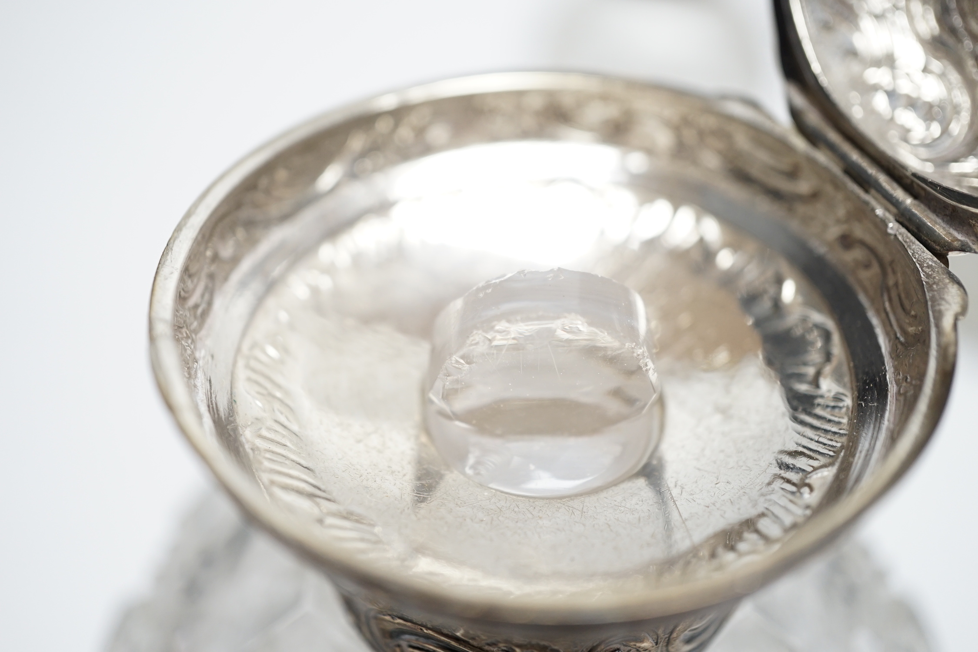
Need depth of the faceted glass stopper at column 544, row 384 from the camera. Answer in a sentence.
The faceted glass stopper at column 544, row 384 sits about 5 inches away.
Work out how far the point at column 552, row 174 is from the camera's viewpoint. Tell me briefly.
Looks like 6 inches.
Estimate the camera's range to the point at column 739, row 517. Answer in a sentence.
The point at column 739, row 517 sits about 5 inches away.
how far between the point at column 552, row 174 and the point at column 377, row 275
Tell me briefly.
Straight line: 1 inch.
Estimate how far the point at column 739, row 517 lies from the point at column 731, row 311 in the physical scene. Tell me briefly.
About 1 inch apart.
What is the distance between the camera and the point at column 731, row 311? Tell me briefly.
Looks like 5 inches.
